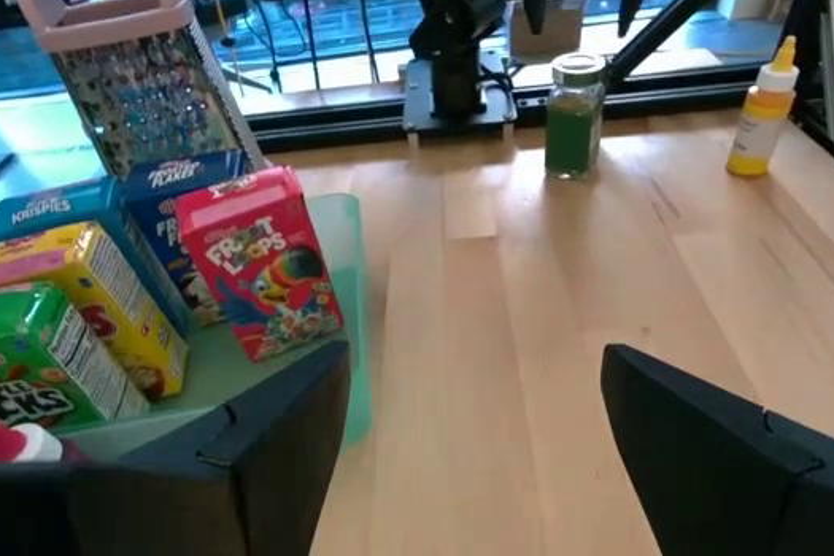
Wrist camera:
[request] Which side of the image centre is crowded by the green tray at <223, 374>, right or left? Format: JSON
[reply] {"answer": "left"}
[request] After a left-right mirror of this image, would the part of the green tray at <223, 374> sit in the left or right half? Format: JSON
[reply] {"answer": "right"}
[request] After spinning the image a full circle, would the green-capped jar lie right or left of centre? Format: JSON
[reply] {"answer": "right"}
